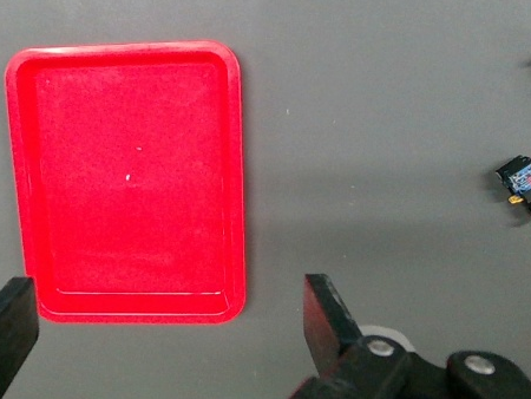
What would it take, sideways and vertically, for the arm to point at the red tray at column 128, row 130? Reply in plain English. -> That's 7.6 centimetres to the left and 3.2 centimetres up.
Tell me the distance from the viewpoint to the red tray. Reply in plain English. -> It's roughly 54.0 centimetres from the lens.
